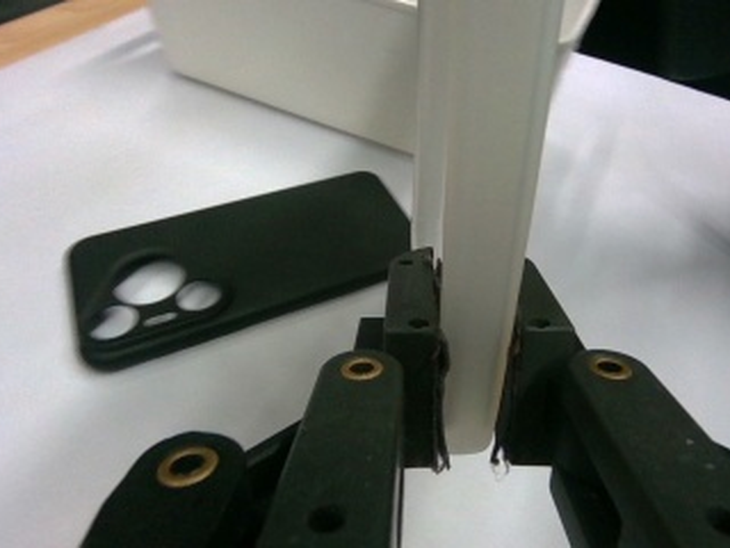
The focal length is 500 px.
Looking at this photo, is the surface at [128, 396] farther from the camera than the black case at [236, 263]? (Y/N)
N.
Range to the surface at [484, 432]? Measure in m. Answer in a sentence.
The surface at [484, 432] has a depth from the camera of 0.081 meters.
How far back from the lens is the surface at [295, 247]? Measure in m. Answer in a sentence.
From where the picture was taken, the surface at [295, 247] is about 0.251 meters away.
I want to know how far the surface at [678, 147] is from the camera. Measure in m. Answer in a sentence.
The z-distance from the camera to the surface at [678, 147] is 0.347 meters.
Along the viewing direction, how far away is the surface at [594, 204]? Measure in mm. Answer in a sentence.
Along the camera's viewing axis, the surface at [594, 204] is 299 millimeters out.
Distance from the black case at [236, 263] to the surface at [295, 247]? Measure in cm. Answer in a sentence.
The distance separating the surface at [295, 247] and the black case at [236, 263] is roughly 2.9 centimeters.
